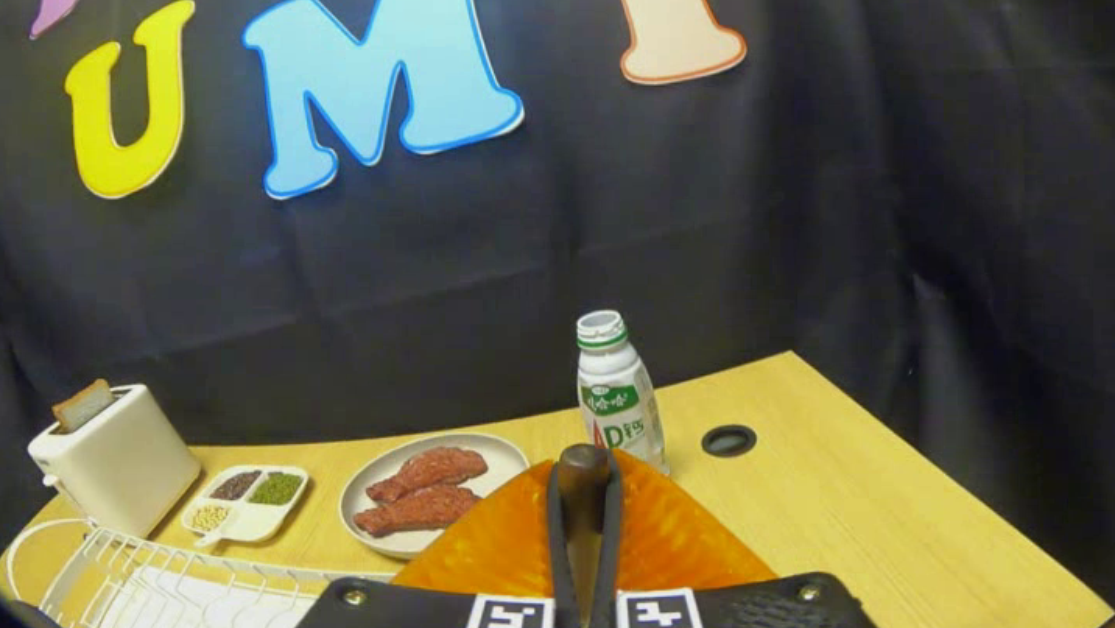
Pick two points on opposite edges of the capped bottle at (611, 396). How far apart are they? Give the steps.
Real size ≈ 5.8 cm
Edges: (579, 404), (652, 387)
Size in the image = √((652 − 579)² + (404 − 387)²) = 75 px
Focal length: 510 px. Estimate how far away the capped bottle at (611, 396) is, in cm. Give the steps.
Depth = focal length × real size ÷ size in the image = 510 × 5.8 ÷ 75 = 39.4 cm
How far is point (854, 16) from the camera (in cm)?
54.9
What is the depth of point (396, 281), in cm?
60.9
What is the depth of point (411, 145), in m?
0.581
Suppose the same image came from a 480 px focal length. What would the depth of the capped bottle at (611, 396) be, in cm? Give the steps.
Depth = focal length × real size ÷ size in the image = 480 × 5.8 ÷ 75 = 37.1 cm
